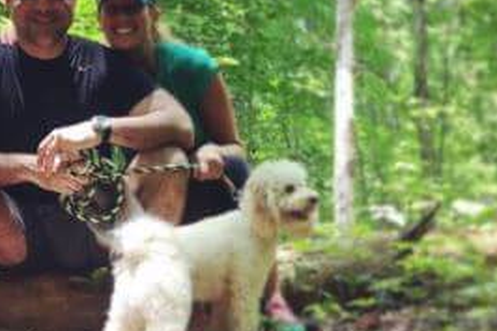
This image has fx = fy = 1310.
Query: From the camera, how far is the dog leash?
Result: Approximately 367 cm.
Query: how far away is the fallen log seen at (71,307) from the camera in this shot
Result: Approximately 392 cm.
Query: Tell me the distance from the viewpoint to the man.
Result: Approximately 356 cm.
